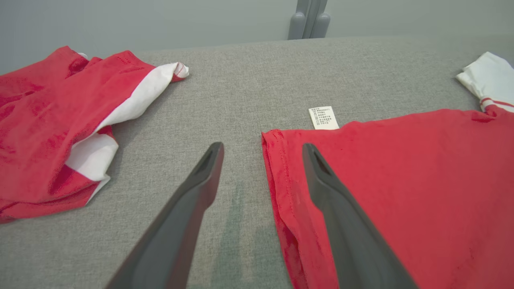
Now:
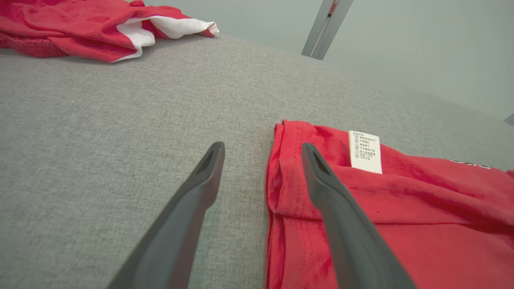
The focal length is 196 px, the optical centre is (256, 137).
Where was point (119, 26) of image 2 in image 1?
[66, 160]
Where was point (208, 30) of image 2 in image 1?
[175, 76]
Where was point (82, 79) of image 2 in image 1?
[65, 247]
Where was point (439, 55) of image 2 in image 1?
out of view
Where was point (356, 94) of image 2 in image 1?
[391, 112]
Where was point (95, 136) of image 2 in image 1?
out of view
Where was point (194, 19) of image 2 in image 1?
[152, 74]
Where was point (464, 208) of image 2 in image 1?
out of view
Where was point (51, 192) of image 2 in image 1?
out of view
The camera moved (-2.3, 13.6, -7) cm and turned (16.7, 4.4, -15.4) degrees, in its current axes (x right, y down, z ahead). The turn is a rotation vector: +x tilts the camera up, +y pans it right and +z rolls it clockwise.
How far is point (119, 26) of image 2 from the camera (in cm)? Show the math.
In image 1: (66, 160)
Lens distortion: too large to triangulate
Estimated depth ≈ 20.4 cm
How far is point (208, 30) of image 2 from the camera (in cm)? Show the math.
In image 1: (175, 76)
Lens distortion: small
With the camera's turn undone = (175, 76) rotated by (-16.7, -4.4, 15.4) degrees = (174, 113)
Disparity in y = 113 − 30 = 83 px
Pixels from centre = 113 − 137 = -24 px
Depth = (focal length × move down − pixels from centre × move ahead) / disparity = (196 × 13.6 − (-24) × (-7)) / 83 = (2665.6 − 168) / 83 = 2497.6 / 83 = 30.1 cm
